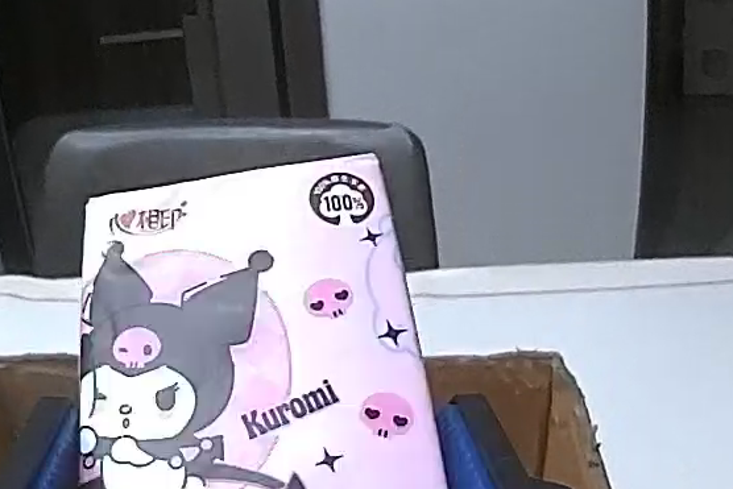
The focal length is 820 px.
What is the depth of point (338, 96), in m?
1.436
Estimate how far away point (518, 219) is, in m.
1.468
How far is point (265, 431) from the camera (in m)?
0.108
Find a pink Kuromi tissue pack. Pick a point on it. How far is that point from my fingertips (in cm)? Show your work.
Where the fingertips would meet: at (265, 423), depth ≈ 12.9 cm
Pink Kuromi tissue pack: at (255, 386), depth ≈ 11.1 cm
Forward = object depth − fingertip depth = 11.1 − 12.9 = -1.8 cm
Right of the fingertips ≈ -0.2 cm
Down from the fingertips ≈ -1.0 cm
Distance = √(forward² + right² + down²) = √((-1.8)² + (-0.2)² + (-1.0)²) = 2.1 cm
